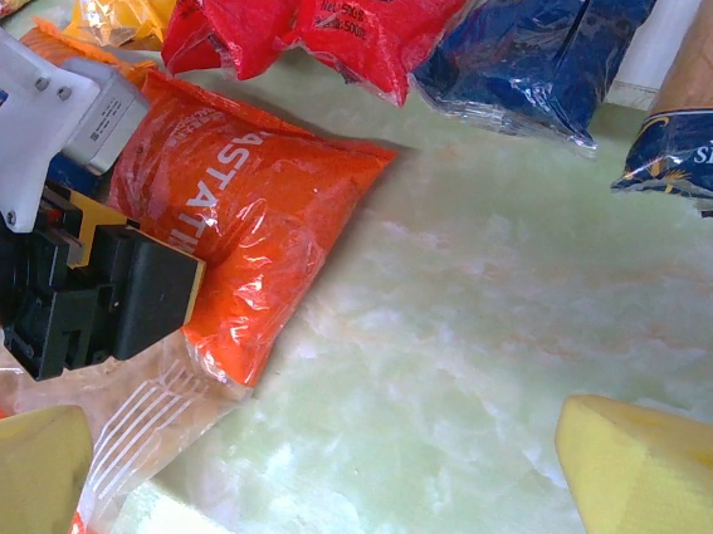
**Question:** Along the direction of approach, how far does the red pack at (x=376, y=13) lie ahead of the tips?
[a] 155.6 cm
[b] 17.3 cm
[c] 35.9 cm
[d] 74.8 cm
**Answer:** [b] 17.3 cm

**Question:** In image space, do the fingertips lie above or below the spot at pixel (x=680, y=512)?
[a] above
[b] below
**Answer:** [a] above

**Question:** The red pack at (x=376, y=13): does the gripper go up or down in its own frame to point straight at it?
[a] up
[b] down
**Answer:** [a] up

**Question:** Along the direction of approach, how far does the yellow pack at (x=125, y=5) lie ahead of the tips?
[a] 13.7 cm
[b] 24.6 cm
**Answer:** [b] 24.6 cm

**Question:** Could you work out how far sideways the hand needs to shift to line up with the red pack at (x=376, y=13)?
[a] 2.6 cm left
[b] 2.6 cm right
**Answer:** [b] 2.6 cm right

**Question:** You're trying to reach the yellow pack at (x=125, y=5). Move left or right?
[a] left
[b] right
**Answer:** [a] left

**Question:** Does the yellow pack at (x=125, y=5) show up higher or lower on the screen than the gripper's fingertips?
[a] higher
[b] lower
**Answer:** [a] higher

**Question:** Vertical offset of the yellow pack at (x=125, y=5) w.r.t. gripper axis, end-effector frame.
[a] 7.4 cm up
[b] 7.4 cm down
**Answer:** [a] 7.4 cm up

